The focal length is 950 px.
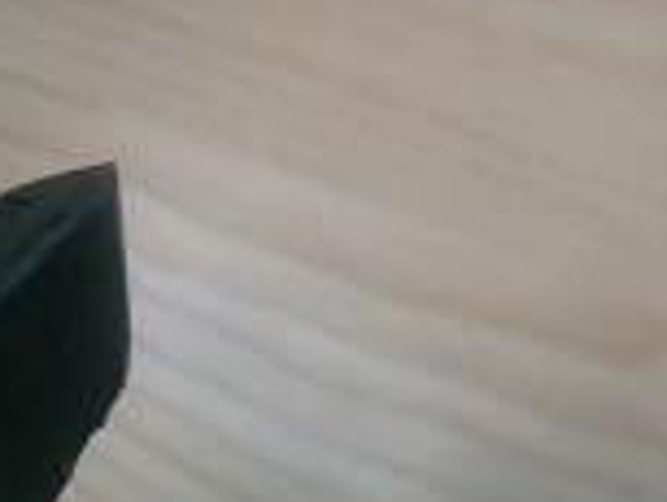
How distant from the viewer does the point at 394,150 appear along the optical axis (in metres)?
0.201

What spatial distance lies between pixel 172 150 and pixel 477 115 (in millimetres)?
66

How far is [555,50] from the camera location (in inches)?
8.52

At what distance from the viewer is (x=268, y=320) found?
0.178 m

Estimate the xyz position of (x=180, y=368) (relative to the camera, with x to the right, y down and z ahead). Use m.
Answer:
(-0.026, 0.021, 0.173)

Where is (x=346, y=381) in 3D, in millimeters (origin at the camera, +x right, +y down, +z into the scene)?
(3, 23, 169)

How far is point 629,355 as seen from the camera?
16.8cm

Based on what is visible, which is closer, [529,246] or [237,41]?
[529,246]

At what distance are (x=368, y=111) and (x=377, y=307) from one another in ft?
0.167

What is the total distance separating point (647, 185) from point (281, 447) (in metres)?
0.091

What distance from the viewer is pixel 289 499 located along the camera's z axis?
0.157 metres

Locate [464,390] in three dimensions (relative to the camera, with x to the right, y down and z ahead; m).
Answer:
(0.023, 0.024, 0.166)

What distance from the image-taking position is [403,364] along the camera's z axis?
0.559ft

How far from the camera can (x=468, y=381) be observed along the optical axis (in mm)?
168

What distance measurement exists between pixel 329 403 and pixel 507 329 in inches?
1.38

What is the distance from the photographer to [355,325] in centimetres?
17.6

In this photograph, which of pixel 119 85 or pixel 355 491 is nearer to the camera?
pixel 355 491

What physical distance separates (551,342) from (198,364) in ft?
0.208

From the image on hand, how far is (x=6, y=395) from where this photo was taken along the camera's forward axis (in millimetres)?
75

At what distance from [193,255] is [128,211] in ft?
0.060
